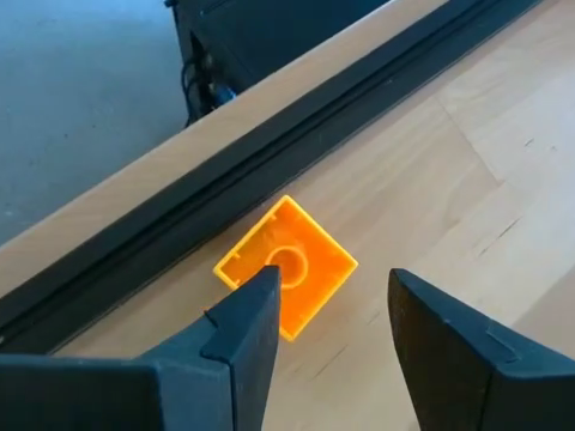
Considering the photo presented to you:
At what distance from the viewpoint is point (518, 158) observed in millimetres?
162

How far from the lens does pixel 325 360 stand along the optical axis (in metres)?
0.135

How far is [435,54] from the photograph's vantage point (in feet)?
0.493

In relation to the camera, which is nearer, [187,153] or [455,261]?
[187,153]

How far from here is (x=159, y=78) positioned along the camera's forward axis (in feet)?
3.115

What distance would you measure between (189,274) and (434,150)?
0.345ft

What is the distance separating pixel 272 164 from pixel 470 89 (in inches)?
3.71

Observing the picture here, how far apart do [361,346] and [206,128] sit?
93mm

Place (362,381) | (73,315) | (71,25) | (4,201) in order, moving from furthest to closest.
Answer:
(71,25), (4,201), (362,381), (73,315)

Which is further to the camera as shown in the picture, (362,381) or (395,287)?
(362,381)

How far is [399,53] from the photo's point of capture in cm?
14.0

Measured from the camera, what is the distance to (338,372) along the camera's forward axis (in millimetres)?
136

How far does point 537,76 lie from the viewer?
0.169m

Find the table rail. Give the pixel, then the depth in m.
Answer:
[268, 156], 0.131 m

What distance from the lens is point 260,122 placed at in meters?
0.131

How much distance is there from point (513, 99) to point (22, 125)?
3.312 feet

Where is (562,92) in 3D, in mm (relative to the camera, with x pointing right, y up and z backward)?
(124, 55, -171)

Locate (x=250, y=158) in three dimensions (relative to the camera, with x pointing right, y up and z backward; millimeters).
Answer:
(-12, 19, -129)

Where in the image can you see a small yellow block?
(286,263)
